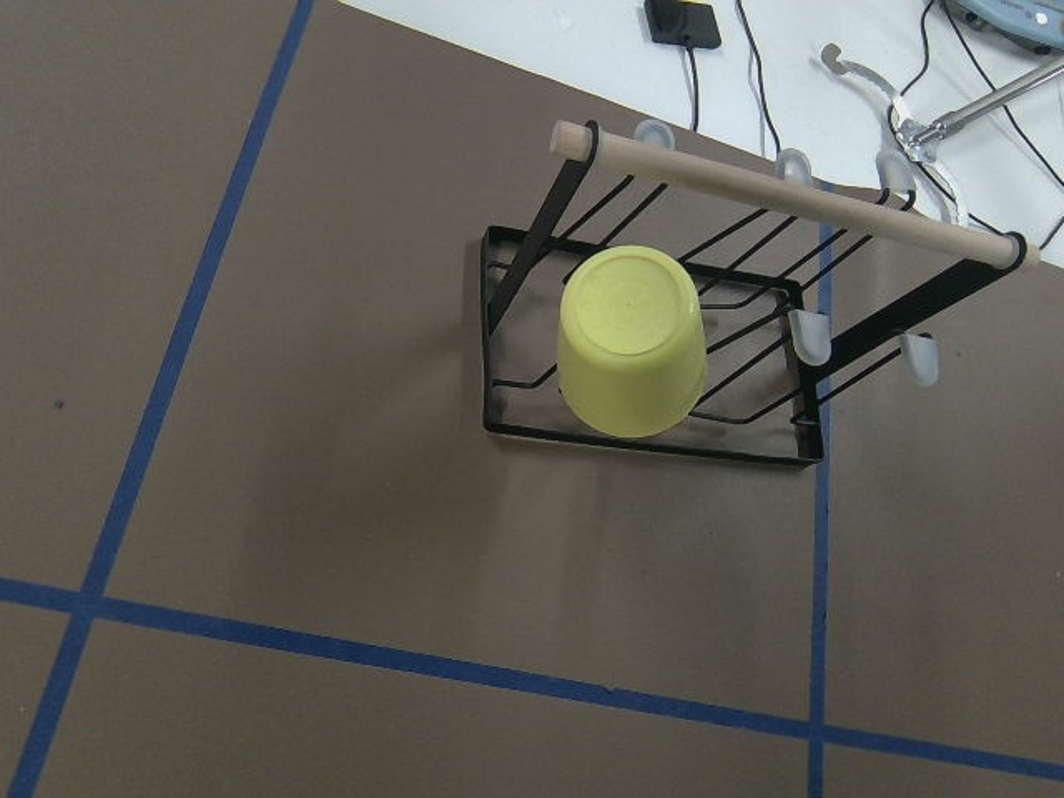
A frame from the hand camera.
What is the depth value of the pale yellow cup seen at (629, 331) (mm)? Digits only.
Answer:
316
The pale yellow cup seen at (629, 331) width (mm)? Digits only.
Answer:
62
